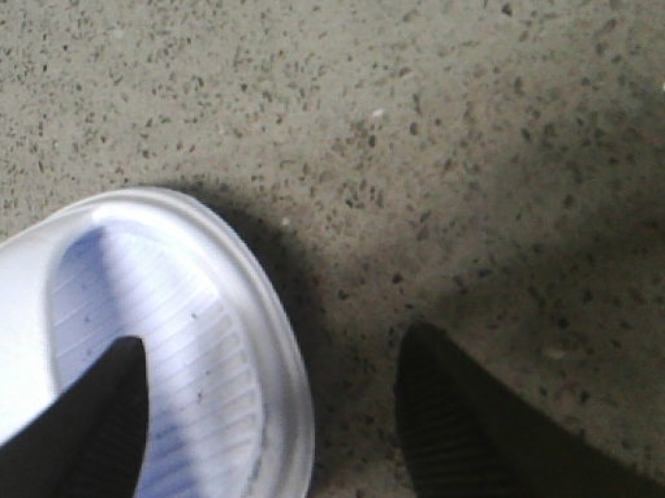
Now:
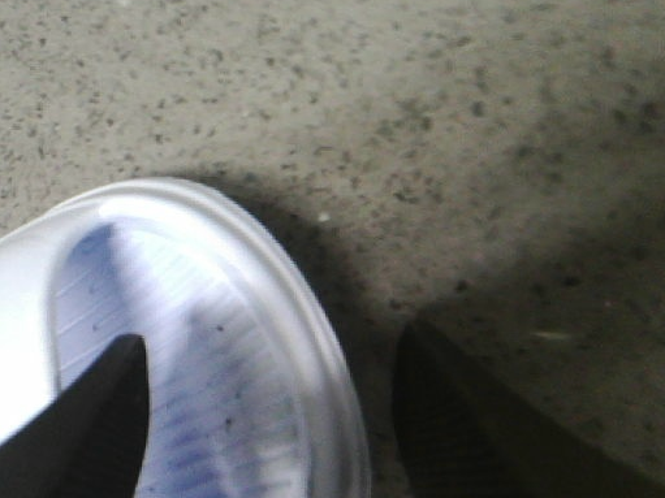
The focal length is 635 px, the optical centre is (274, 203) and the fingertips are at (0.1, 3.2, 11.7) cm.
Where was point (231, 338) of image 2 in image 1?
[202, 323]
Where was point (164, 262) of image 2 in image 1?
[148, 260]
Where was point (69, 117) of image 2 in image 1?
[67, 135]
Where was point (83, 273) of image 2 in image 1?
[77, 271]
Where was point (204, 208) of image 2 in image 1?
[184, 214]
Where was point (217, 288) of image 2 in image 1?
[192, 281]
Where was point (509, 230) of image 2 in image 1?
[436, 230]
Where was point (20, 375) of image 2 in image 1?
[21, 363]
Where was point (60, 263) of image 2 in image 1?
[56, 262]
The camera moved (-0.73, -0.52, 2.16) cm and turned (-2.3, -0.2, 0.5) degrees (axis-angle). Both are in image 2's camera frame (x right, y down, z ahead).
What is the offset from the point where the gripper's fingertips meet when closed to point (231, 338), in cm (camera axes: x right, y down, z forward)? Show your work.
Same point in image 1: (202, 323)
Lens distortion: small
With the camera's turn undone = (202, 323) rotated by (2.3, 0.2, -0.5) degrees = (206, 297)
Disparity in y = 297 - 338 = -41 px
Pixels from centre = 297 - 203 = 94 px
Depth = (focal length * move down - pixels from centre * move ahead) / disparity = (635 * (-0.52) - 94 * 2.16) / (-41) = (-330.2 - 203.04) / (-41) = -533.24 / (-41) = 13.0 cm
Right of the camera = (x - centre x) * depth / focal length = (231 - 274) * 13.0 / 635 = -0.9 cm
Down from the camera = (y - centre y) * depth / focal length = (338 - 203) * 13.0 / 635 = 2.8 cm
From the fingertips = (right, down, depth) - fingertips = (-0.9, 2.8, 13.0) - (0.1, 3.2, 11.7) = (-1.0, -0.4, 1.3) cm
Is that point where the fingertips would close? maybe
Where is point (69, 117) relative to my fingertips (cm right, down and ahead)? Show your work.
Same point in image 1: (67, 135)
Lens distortion: small
With the camera's turn undone = (67, 135) rotated by (2.3, 0.2, -0.5) degrees = (68, 111)
Disparity in y = 111 - 117 = -6 px, too small to triangulate
Depth by eye ~ 18.6 cm
Right of the camera = (x - centre x) * depth / focal length = (69 - 274) * 18.6 / 635 = -6.0 cm
Down from the camera = (y - centre y) * depth / focal length = (117 - 203) * 18.6 / 635 = -2.5 cm
From the fingertips = (right, down, depth) - fingertips = (-6.0, -2.5, 18.6) - (0.1, 3.2, 11.7) = (-6.1, -5.7, 6.9) cm
Is that point where the fingertips would close? no
